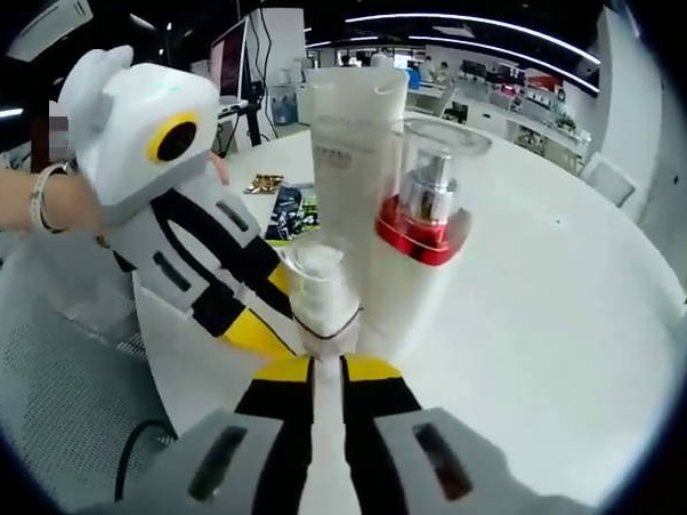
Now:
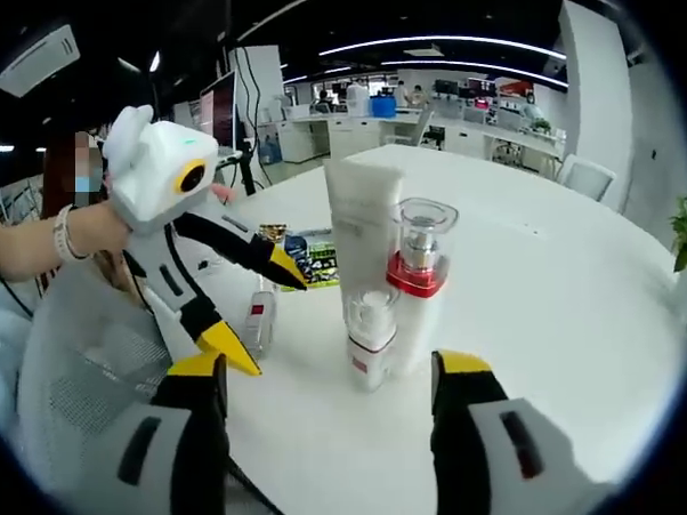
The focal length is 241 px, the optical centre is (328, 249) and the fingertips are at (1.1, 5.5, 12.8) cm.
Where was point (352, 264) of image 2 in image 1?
[331, 207]
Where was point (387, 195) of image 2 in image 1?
[387, 107]
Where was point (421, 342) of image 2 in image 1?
[420, 327]
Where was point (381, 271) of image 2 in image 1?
[370, 217]
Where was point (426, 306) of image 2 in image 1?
[432, 277]
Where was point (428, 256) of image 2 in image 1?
[443, 198]
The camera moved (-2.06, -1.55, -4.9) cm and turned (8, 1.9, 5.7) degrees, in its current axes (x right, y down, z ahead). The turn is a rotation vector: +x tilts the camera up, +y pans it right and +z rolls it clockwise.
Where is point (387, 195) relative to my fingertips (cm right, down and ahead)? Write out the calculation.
Match in image 1: (387, 107)
Lens distortion: too large to triangulate
Depth by eye ≈ 14.3 cm
Right of the camera = (x - centre x) * depth / focal length = (387 - 328) * 14.3 / 241 = 3.5 cm
Down from the camera = (y - centre y) * depth / focal length = (195 - 249) * 14.3 / 241 = -3.2 cm
Offset = (right, down, depth) - fingertips = (3.5, -3.2, 14.3) - (1.1, 5.5, 12.8) = (2.4, -8.7, 1.5) cm
Is that point where the fingertips would close? no
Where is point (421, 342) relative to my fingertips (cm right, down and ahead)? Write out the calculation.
Match in image 1: (420, 327)
Lens distortion: too large to triangulate
Depth by eye ≈ 17.2 cm
Right of the camera ≈ 7.4 cm
Down from the camera ≈ 7.4 cm
Offset = (right, down, depth) - fingertips = (7.4, 7.4, 17.2) - (1.1, 5.5, 12.8) = (6.3, 1.9, 4.4) cm
Is that point where the fingertips would close? no
